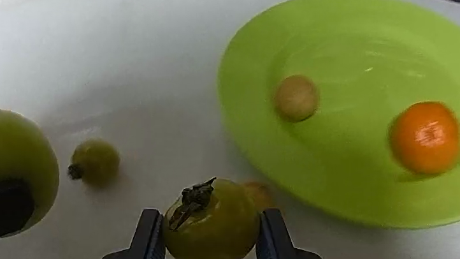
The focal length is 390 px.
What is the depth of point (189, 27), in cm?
33.7
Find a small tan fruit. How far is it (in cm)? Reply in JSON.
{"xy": [295, 96], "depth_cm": 23.2}
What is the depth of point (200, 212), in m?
0.106
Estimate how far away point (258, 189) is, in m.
0.193
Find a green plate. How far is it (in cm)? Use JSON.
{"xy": [383, 32], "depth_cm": 29.9}
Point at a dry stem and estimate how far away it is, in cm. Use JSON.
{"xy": [196, 198], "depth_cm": 10.8}
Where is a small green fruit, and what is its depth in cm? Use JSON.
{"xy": [95, 162], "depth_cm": 21.7}
